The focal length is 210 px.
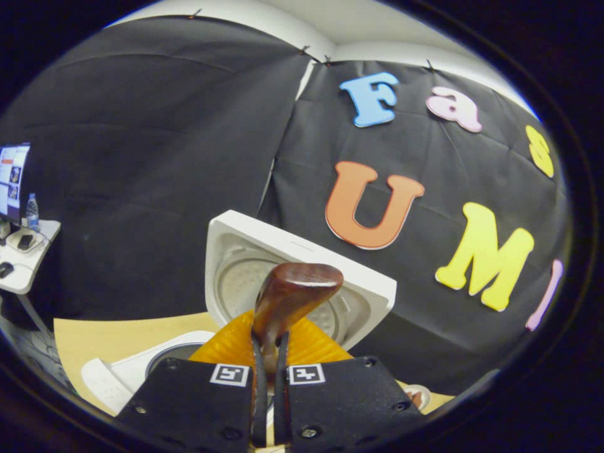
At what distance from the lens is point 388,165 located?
0.65 meters

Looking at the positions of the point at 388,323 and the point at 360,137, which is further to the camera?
the point at 360,137

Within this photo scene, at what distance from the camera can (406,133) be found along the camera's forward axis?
2.022 feet

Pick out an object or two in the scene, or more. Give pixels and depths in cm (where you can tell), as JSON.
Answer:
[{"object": "small white desk", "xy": [17, 267]}, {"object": "water bottle", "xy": [31, 211]}, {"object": "spoon", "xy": [290, 296], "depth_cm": 7.7}]

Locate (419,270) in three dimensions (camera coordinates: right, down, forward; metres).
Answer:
(0.394, 0.155, 0.569)

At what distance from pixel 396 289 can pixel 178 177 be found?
951 millimetres

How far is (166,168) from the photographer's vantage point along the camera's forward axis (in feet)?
2.28

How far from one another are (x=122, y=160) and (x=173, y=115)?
33.3cm

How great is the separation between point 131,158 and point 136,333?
81.2 cm

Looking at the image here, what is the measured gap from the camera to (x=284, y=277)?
77mm

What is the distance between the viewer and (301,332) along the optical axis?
106 mm

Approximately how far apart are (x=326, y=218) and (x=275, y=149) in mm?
438

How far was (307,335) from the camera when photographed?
10.4 cm

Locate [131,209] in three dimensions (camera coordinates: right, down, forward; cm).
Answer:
(-74.9, -9.5, 66.4)

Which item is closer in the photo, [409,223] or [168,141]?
[409,223]

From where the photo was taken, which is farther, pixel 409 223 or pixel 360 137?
pixel 360 137

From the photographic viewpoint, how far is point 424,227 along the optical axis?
0.58m

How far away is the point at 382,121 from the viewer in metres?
0.65
